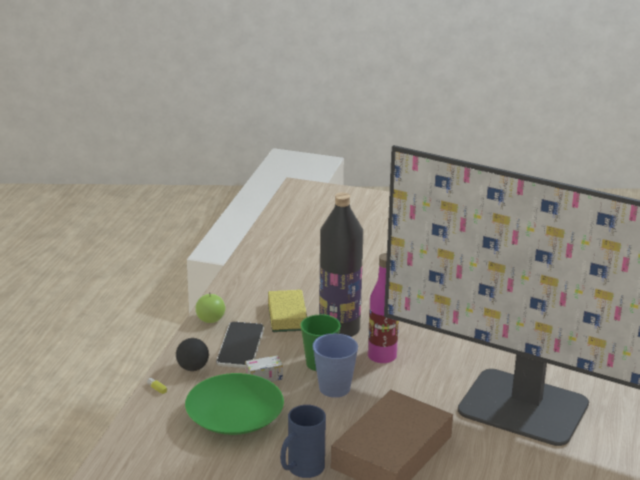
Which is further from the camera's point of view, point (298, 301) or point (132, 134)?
point (132, 134)

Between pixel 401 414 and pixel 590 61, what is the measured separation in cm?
280.0

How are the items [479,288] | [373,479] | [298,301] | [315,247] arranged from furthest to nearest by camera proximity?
[315,247] > [298,301] > [479,288] > [373,479]

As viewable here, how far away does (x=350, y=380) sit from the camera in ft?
7.783

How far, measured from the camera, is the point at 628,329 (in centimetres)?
216.9

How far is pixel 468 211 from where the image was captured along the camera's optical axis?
221.7cm

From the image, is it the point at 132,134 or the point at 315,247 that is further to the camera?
the point at 132,134

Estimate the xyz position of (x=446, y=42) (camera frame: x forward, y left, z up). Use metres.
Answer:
(4.666, -0.480, 0.749)

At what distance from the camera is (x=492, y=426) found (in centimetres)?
230.3

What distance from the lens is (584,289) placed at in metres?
2.176

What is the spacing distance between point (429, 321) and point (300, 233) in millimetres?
659

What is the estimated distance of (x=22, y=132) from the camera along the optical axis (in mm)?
4835

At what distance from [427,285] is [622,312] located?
0.371 meters

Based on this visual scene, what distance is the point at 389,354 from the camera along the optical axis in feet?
8.109

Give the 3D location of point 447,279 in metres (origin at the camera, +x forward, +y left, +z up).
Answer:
(2.303, -0.239, -0.074)

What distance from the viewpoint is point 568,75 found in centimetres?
473.4

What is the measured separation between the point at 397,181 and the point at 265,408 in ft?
1.631

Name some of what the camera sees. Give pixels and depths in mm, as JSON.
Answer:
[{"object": "bottle", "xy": [341, 266], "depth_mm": 2469}, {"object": "bowl", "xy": [234, 403], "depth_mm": 2350}]
